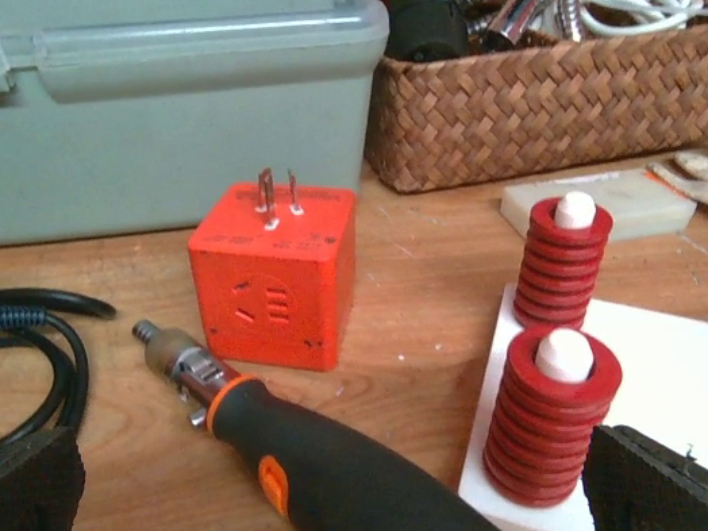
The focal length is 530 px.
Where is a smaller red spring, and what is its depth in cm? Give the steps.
Position in the image: (560, 264)
Opposite edges: (523, 258), (597, 272)
Span in the image = sqrt((597 - 523)^2 + (272 - 258)^2) = 75 px
True span: about 2.8 cm
Depth = focal length * true span / span in the image = 530 * 2.8 / 75 = 19.8 cm
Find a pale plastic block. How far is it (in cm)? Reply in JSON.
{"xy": [684, 392], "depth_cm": 19.6}
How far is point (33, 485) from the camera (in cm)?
8.1
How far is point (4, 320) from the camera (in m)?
0.228
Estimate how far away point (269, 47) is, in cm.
24.7
